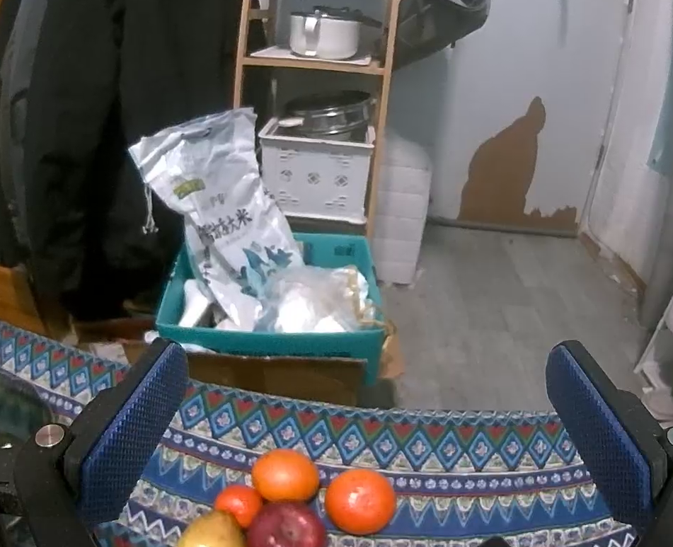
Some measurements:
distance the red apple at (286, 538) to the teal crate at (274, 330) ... 37.6 centimetres.
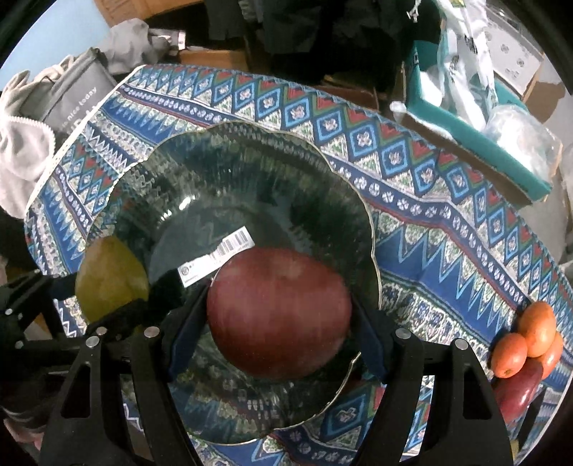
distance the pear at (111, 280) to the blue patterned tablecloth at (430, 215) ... 24.3 centimetres.
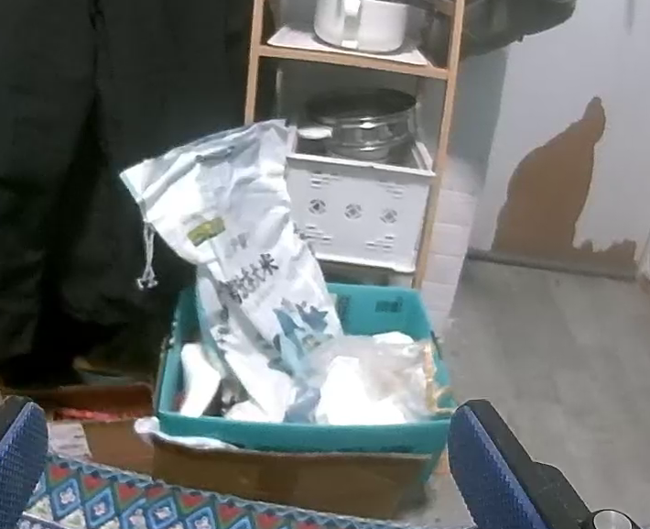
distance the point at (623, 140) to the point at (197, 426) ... 158.2 centimetres.
